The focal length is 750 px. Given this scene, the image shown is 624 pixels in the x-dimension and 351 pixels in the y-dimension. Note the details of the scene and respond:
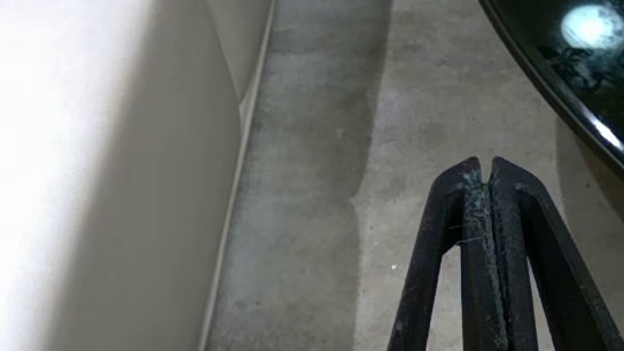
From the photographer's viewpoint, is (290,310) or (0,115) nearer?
(0,115)

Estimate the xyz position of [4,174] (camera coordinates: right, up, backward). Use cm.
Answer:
(-18.2, -0.1, -47.9)

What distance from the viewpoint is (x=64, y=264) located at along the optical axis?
45.2cm

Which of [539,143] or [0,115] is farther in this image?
[539,143]

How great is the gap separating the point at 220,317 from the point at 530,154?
430 millimetres

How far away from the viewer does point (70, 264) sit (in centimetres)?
45.4

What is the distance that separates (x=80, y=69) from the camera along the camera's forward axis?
1.715 feet

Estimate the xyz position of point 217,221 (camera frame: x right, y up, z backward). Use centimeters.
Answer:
(-8.8, -4.5, -73.5)

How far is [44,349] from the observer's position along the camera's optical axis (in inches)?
16.80

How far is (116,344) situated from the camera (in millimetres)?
513

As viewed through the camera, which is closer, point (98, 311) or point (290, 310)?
point (98, 311)

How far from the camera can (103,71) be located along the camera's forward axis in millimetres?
523

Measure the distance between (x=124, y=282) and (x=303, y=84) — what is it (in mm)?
572

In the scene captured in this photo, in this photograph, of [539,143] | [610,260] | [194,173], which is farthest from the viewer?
[539,143]

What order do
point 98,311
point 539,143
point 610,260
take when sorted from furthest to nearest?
point 539,143
point 610,260
point 98,311

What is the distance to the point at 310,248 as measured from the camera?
2.963 ft

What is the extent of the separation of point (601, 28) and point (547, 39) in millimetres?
35

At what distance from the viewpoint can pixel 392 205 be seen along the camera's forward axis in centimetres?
91.8

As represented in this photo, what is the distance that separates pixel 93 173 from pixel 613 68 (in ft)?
1.06

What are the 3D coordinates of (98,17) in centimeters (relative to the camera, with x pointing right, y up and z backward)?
(-14.5, 10.8, -55.1)

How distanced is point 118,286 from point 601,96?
0.33 m

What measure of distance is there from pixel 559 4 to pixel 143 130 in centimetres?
29.4

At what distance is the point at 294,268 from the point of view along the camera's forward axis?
2.919ft
